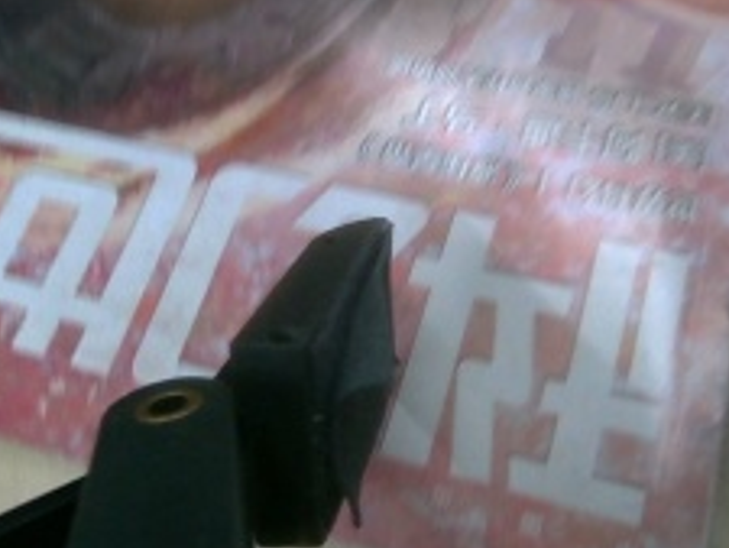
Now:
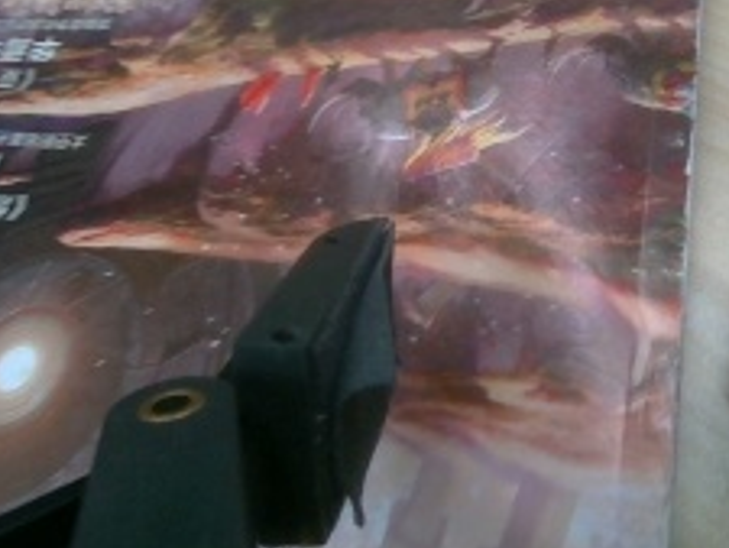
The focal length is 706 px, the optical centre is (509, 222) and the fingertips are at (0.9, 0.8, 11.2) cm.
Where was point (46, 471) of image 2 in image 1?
[229, 6]
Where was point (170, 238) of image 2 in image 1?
out of view
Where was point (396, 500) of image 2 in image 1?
[551, 35]
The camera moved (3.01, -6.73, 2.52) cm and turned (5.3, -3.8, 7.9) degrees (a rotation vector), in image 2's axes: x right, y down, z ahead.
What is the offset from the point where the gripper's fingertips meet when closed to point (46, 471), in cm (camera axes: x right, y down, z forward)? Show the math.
Match in image 1: (229, 6)
Lens distortion: small
Corrected for the turn = (229, 6) rotated by (-5.3, 3.8, -7.9) degrees = (266, 115)
Shift in y = 115 - 471 = -356 px
Pixels from centre = 115 - 222 = -107 px
Depth = (focal length * move down - pixels from centre * move ahead) / shift = (706 * (-6.73) - (-107) * 2.52) / (-356) = (-4751.38 - (-269.64)) / (-356) = -4481.74 / (-356) = 12.6 cm
Right of the camera = (x - centre x) * depth / focal length = (46 - 509) * 12.6 / 706 = -8.3 cm
Down from the camera = (y - centre y) * depth / focal length = (471 - 222) * 12.6 / 706 = 4.4 cm
Offset = (right, down, depth) - fingertips = (-8.3, 4.4, 12.6) - (0.9, 0.8, 11.2) = (-9.2, 3.6, 1.4) cm
Between the fingers? no
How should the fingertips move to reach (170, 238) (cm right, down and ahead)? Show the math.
Match in image 1: out of view, so can't triangulate
Estimated depth: about 14.0 cm
Right of the camera = (x - centre x) * depth / focal length = (170 - 509) * 14.0 / 706 = -6.7 cm
Down from the camera = (y - centre y) * depth / focal length = (238 - 222) * 14.0 / 706 = 0.3 cm
Offset = (right, down, depth) - fingertips = (-6.7, 0.3, 14.0) - (0.9, 0.8, 11.2) = (-7.6, -0.5, 2.8) cm
Between the fingers? no
